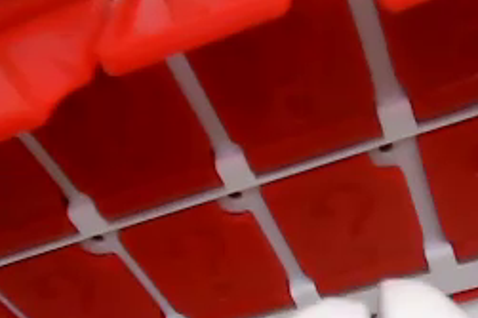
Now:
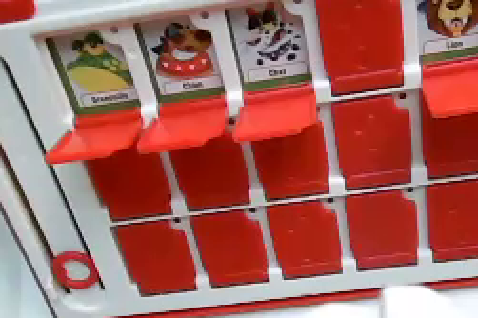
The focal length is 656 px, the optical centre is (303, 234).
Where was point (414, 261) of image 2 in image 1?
[422, 267]
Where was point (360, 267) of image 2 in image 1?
[327, 293]
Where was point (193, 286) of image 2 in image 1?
out of view
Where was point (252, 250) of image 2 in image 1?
[123, 302]
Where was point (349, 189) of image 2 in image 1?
[262, 173]
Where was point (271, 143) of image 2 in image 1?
[70, 118]
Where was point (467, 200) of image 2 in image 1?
out of view
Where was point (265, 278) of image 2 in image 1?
out of view
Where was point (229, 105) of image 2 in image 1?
out of view
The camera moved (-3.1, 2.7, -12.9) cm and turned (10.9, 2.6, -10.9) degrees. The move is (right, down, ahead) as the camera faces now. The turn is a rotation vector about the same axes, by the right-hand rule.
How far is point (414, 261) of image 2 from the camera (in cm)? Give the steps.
Match in image 1: (422, 267)
Lens distortion: small
Without the rotation = (422, 267) rotated by (-10.9, -2.6, 10.9) degrees = (374, 413)
Parallax in y = 413 - 261 = 152 px
Pixels from centre = 413 - 234 = 179 px
Depth = (focal length × move down - pixels from centre × move ahead) / parallax = (656 × 2.7 - 179 × (-12.9)) / 152 = (1771.2 - (-2309.1)) / 152 = 4080.3 / 152 = 26.8 cm
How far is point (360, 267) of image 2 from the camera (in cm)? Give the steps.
Match in image 1: (327, 293)
Lens distortion: small
Without the rotation = (327, 293) rotated by (-10.9, -2.6, 10.9) degrees = (273, 423)
Parallax in y = 423 - 267 = 156 px
Pixels from centre = 423 - 234 = 189 px
Depth = (focal length × move down - pixels from centre × move ahead) / parallax = (656 × 2.7 - 189 × (-12.9)) / 156 = (1771.2 - (-2438.1)) / 156 = 4209.3 / 156 = 27.0 cm
